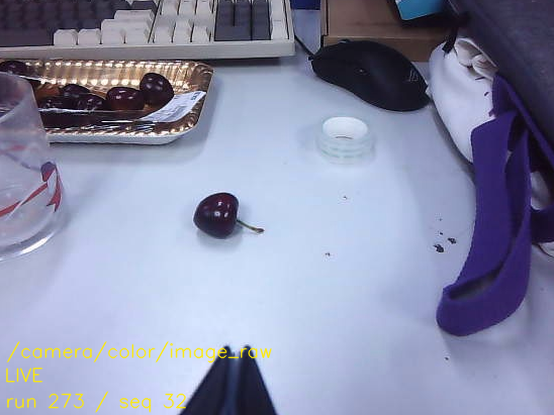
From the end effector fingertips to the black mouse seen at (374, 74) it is 0.365 meters.
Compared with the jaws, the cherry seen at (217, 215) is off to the left.
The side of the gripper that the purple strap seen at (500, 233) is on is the right.
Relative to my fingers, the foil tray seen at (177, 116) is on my left.
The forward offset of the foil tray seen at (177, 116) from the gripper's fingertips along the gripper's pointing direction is 0.275 meters.
